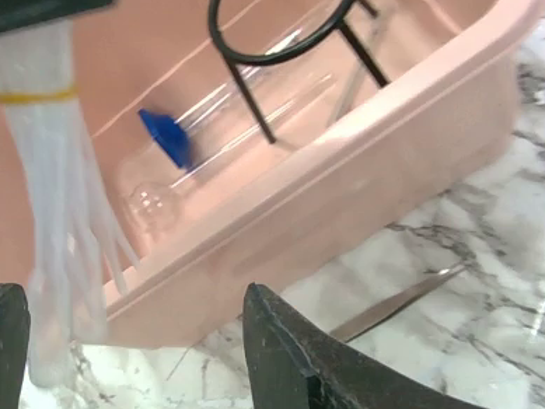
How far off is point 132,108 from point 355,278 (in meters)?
0.205

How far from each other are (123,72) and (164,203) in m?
0.100

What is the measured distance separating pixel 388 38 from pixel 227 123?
0.399 ft

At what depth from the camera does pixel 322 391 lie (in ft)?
0.275

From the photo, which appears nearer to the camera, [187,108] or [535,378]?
[535,378]

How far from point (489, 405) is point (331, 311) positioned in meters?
0.096

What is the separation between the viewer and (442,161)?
319 millimetres

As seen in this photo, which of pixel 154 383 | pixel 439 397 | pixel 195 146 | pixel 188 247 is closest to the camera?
pixel 439 397

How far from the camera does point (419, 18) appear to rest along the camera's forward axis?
39.8 centimetres

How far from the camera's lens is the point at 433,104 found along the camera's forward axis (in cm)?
25.2

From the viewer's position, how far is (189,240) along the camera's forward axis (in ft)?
0.841

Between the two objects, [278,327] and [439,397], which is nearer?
[439,397]

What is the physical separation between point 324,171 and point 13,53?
13.5cm

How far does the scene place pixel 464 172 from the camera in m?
0.359

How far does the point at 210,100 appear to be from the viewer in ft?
1.487

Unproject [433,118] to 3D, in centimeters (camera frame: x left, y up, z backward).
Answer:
(-6.3, 3.5, -26.4)

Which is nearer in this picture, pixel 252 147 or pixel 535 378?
pixel 535 378

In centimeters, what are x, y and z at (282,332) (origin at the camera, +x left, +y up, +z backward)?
(-0.1, -2.2, -10.8)

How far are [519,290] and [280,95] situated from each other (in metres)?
0.197

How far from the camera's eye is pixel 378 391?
0.084m

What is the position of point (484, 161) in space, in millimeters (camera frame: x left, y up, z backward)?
(-112, 23, -359)

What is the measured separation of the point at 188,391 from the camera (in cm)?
39.8

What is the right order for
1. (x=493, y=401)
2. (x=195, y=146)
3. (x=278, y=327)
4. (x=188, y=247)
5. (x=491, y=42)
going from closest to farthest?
1. (x=278, y=327)
2. (x=491, y=42)
3. (x=188, y=247)
4. (x=493, y=401)
5. (x=195, y=146)
